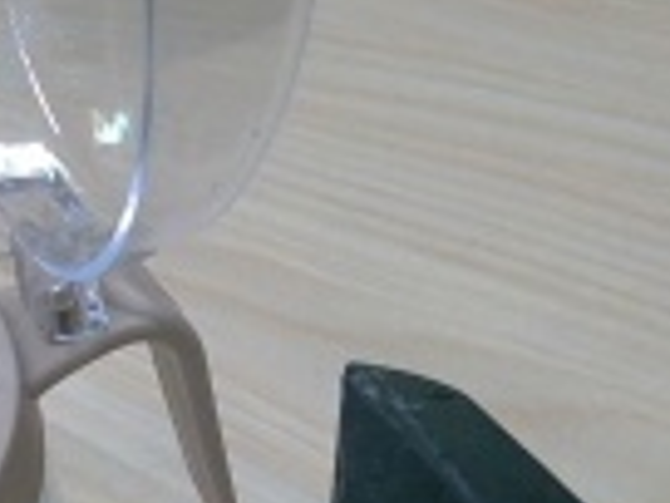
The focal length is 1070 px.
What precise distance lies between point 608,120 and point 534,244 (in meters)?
0.06

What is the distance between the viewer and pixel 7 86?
0.494 ft

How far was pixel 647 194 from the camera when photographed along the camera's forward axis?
1.015ft

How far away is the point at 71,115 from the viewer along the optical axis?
0.483ft

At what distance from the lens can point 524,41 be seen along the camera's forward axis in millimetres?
365

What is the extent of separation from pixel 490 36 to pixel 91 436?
0.19 metres

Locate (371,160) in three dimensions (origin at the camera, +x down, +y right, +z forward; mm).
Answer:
(-25, 9, 323)

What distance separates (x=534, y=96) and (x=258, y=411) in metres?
0.14

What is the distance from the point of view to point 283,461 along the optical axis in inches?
9.53

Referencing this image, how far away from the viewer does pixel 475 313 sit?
0.909ft

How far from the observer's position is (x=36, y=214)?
0.14m

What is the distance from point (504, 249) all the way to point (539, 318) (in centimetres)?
2.5

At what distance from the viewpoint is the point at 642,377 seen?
0.26m

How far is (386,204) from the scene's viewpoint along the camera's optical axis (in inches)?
12.13

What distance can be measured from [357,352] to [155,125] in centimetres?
16.8

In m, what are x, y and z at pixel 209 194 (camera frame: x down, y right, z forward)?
(-0.006, -0.013, 0.112)

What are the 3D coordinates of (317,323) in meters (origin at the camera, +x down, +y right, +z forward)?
(0.018, -0.005, 0.274)
